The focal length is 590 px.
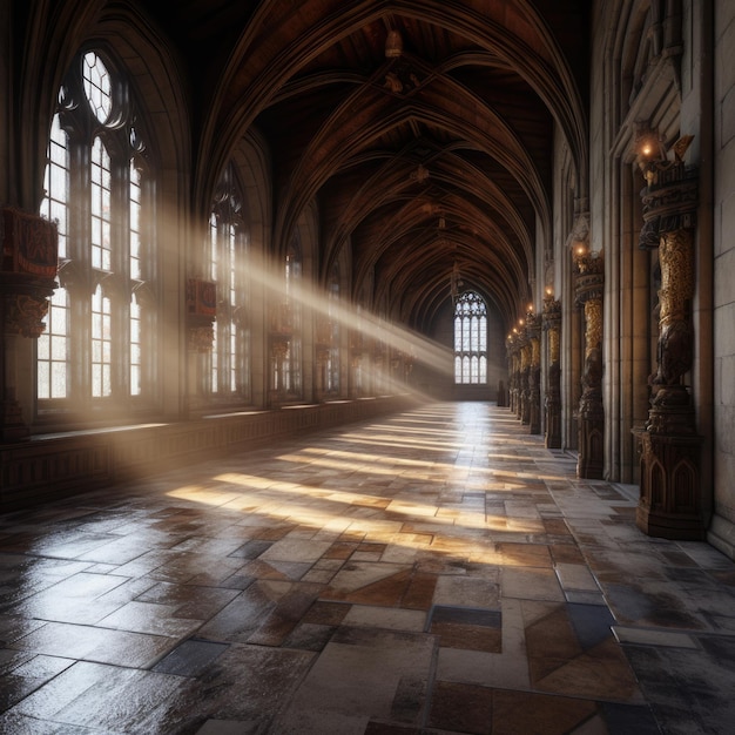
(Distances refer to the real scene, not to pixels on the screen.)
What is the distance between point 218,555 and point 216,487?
332 centimetres

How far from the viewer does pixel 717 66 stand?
5070 mm

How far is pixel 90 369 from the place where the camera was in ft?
30.1

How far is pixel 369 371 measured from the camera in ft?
94.6

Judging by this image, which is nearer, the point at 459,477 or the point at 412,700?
the point at 412,700

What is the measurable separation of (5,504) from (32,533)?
1216 millimetres

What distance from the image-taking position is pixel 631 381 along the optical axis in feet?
25.6

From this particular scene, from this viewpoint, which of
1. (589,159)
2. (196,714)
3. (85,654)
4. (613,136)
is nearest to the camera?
(196,714)

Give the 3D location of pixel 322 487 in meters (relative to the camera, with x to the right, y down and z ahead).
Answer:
(-0.60, 1.61, 7.85)

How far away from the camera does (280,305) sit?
15156mm

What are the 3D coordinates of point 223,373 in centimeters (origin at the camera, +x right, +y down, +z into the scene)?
(-346, 16, 1410)

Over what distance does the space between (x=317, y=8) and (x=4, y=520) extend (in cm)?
1035

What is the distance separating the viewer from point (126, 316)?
1028 centimetres

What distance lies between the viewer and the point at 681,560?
4.55m

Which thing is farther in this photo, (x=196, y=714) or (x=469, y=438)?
(x=469, y=438)

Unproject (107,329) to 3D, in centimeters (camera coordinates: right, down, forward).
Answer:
(-443, -65, 999)

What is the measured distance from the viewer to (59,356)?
8.70m

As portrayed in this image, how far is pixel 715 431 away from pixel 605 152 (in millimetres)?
5333

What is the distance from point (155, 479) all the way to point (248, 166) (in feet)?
30.0

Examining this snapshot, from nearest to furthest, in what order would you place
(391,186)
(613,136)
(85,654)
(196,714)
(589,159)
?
1. (196,714)
2. (85,654)
3. (613,136)
4. (589,159)
5. (391,186)

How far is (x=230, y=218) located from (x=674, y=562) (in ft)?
41.4

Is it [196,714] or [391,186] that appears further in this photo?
[391,186]

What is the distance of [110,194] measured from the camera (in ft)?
32.9
